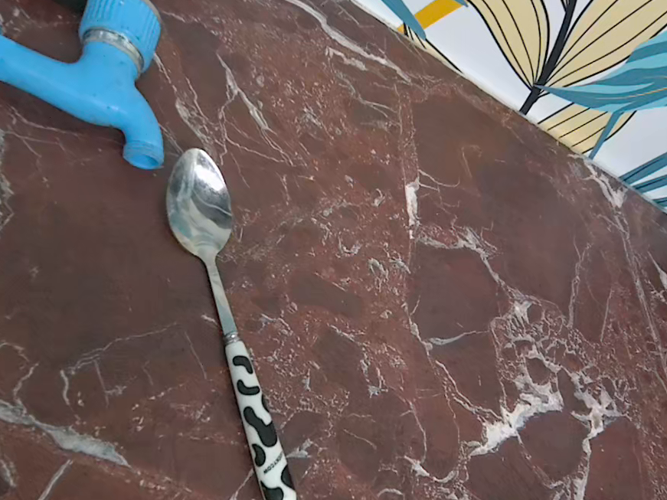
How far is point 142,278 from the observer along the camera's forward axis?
0.26m

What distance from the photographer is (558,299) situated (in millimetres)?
442

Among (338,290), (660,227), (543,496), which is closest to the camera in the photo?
(338,290)

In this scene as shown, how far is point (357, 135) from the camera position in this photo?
0.39m

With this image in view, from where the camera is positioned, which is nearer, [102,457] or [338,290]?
[102,457]

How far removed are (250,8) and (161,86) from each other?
106mm

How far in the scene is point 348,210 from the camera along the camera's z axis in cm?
35.2

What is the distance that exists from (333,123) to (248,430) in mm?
217

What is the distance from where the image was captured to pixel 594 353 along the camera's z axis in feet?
1.44

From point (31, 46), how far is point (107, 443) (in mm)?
198

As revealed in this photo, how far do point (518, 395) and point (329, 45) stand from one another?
283mm

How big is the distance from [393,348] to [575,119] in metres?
0.38

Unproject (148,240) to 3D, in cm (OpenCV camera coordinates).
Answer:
(-9.7, -0.4, 26.8)

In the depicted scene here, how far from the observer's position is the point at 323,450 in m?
0.27

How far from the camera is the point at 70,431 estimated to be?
0.702 feet

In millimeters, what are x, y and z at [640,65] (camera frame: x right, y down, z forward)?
(294, -164, 516)

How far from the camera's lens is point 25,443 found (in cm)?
20.4

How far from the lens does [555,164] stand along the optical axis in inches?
20.75

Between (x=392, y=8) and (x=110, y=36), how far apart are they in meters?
0.29

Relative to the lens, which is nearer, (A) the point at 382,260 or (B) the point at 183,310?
(B) the point at 183,310

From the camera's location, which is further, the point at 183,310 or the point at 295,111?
the point at 295,111

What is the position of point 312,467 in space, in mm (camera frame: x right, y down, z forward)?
(-11, 109, 265)

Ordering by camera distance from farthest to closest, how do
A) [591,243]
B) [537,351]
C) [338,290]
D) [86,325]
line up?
1. [591,243]
2. [537,351]
3. [338,290]
4. [86,325]
